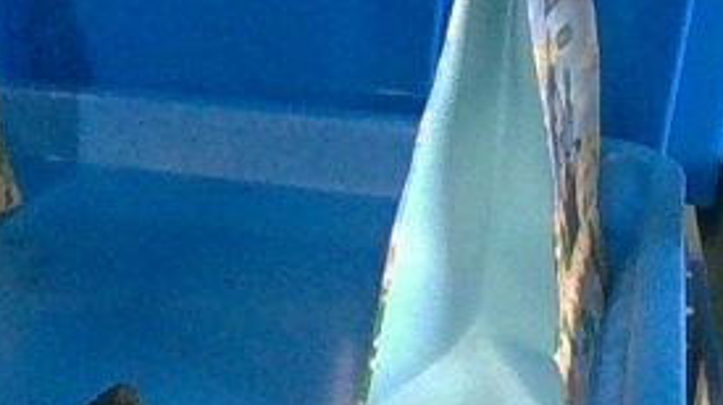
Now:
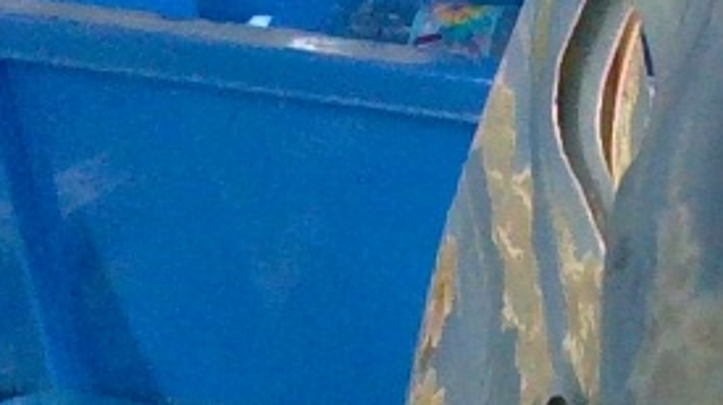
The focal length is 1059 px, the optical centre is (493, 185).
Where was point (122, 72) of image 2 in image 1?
out of view
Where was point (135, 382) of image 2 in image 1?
[69, 61]
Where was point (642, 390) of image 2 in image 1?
moved
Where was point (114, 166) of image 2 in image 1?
out of view
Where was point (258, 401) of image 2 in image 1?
[180, 68]
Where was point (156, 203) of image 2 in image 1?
out of view
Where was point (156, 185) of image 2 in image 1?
out of view
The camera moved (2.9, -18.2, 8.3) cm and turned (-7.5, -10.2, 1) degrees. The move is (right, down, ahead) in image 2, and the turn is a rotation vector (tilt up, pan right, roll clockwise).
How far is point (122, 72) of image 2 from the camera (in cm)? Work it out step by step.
In image 1: out of view, so can't triangulate
Depth ≈ 30.3 cm
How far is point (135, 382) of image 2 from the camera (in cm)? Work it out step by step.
In image 1: (69, 61)
Lens distortion: small
Without the rotation = (69, 61) rotated by (7.5, 10.2, -1) degrees = (265, -67)
Disparity in y = -67 - 382 = -449 px
Pixels from centre = -67 - 185 = -252 px
Depth = (focal length * move down - pixels from centre * move ahead) / disparity = (1059 * (-18.2) - (-252) * 8.3) / (-449) = (-19273.8 - (-2091.6)) / (-449) = -17182.2 / (-449) = 38.3 cm
